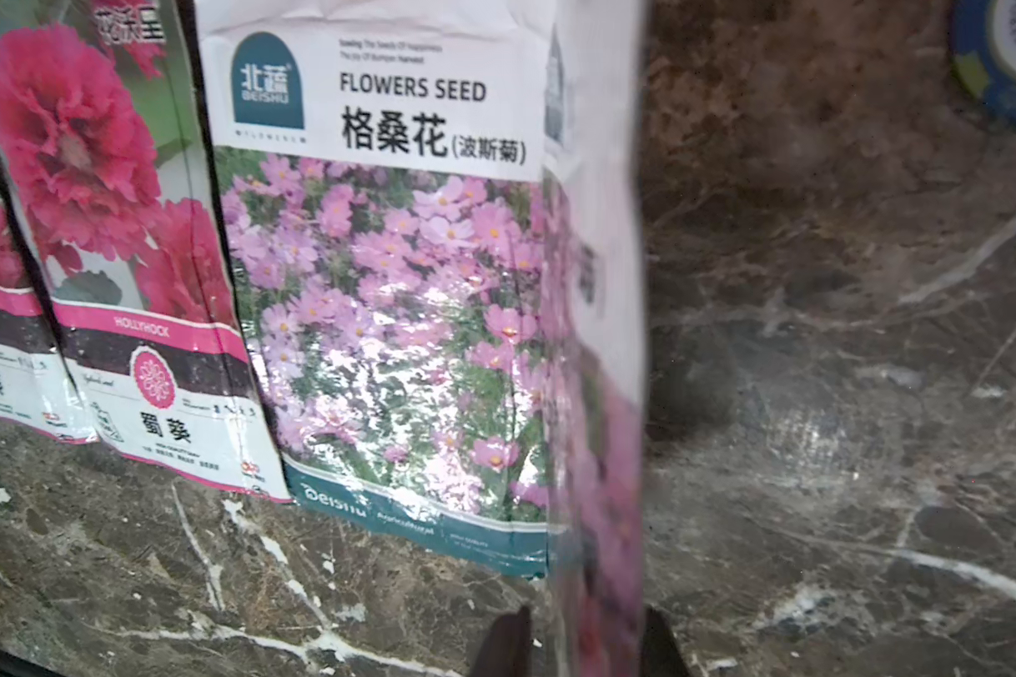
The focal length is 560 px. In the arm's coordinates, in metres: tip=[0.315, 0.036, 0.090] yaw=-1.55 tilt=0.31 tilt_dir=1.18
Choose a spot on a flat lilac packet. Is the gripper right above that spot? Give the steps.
Flat lilac packet: pixel (381, 278)
Going straight down, the gripper lands at: (648, 414)
Error right in the picture ~ -0.080 m
Error up in the picture ~ 0.036 m
Picture right, in the arm's axes = (cos(yaw), sin(yaw)) = (cos(-1.55), sin(-1.55)) = (0.021, -1.000)
Picture up, in the arm's axes = (-sin(yaw), cos(yaw)) = (1.000, 0.021)
Move = error right * picture right + error up * picture up = -0.080 * (0.021, -1.000) + 0.036 * (1.000, 0.021) = (0.034, 0.081) m
Target = tip + move = (0.315, 0.036) + (0.034, 0.081) = (0.349, 0.117) m
Length of the move = sqrt(0.034**2 + 0.081**2) = 0.088 m
Lined up (within 0.02 m)? 0.088 >= 0.02, so no
